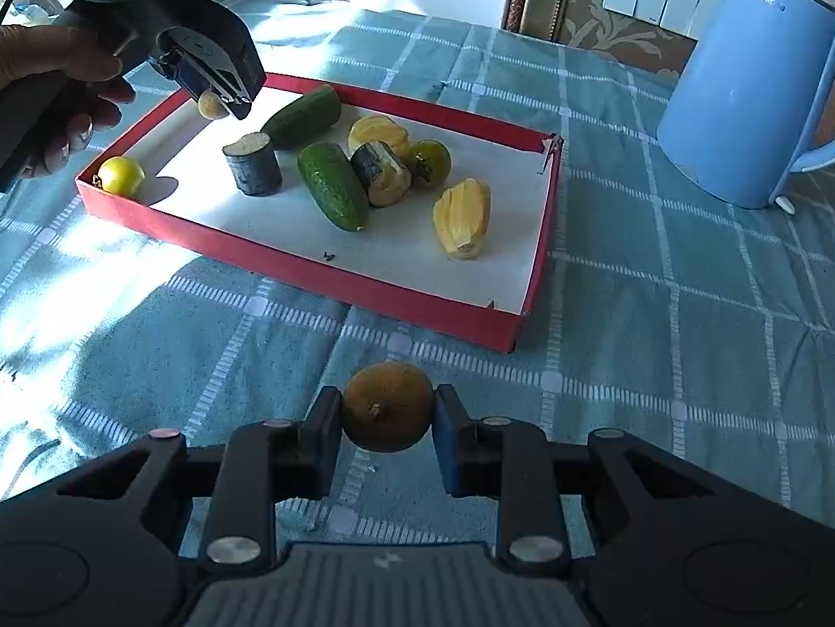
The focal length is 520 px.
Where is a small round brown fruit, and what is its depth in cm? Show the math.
Pixel: (388, 407)
Endpoints: (385, 452), (390, 362)
Size in pixels = sqrt((390 - 385)^2 + (452 - 362)^2) = 90 px
Physical size ≈ 2.5 cm
Depth = focal length * physical size / size in pixels = 520 * 2.5 / 90 = 14.4 cm
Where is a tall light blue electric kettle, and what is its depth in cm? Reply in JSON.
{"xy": [750, 85], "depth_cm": 35.4}
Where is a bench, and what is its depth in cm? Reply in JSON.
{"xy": [633, 313], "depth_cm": 31.9}
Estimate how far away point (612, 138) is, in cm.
46.1
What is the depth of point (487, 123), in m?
0.397
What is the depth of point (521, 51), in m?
0.578
